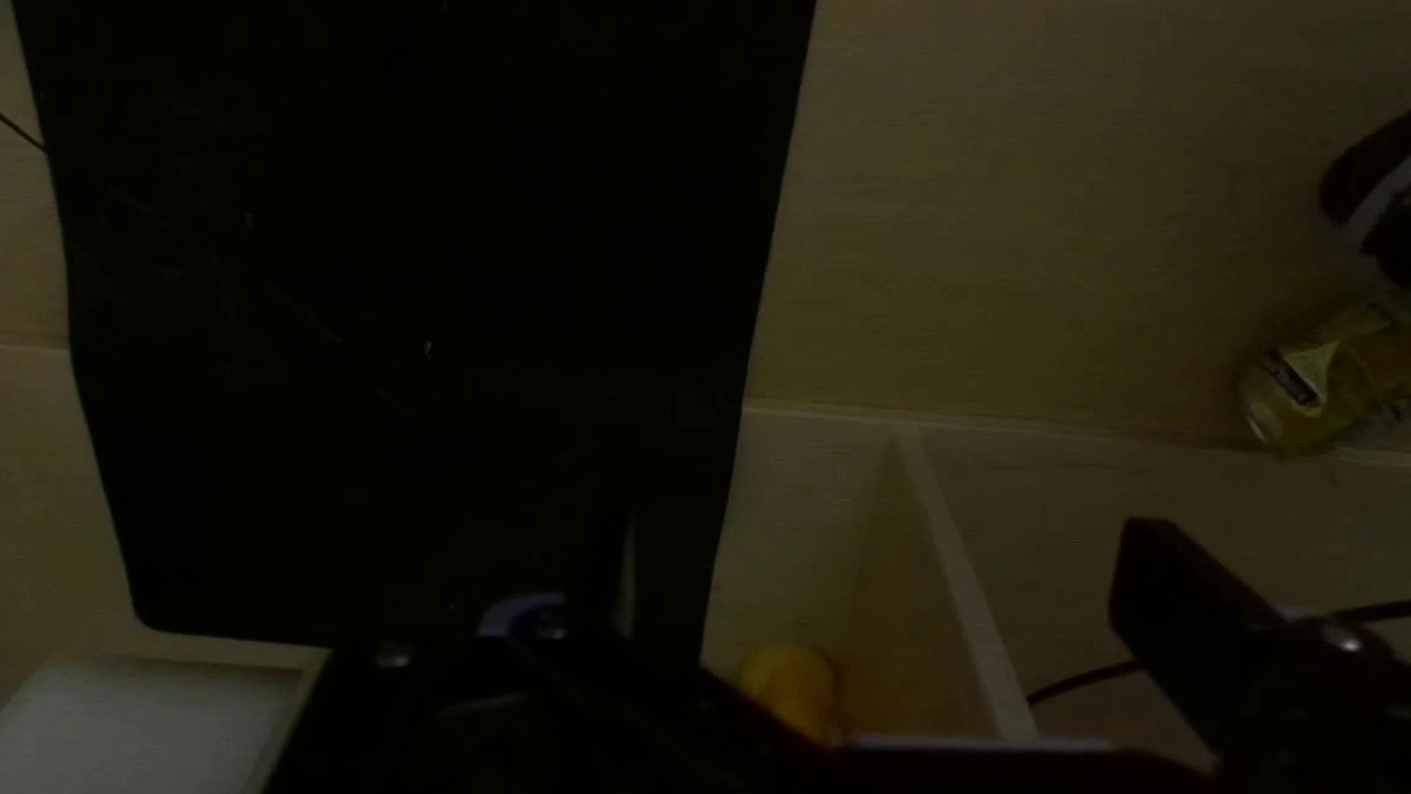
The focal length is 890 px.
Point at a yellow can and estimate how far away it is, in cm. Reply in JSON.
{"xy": [1335, 381], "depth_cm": 50.7}
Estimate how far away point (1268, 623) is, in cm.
12.6
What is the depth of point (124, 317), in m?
0.53
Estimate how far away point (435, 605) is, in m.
0.64
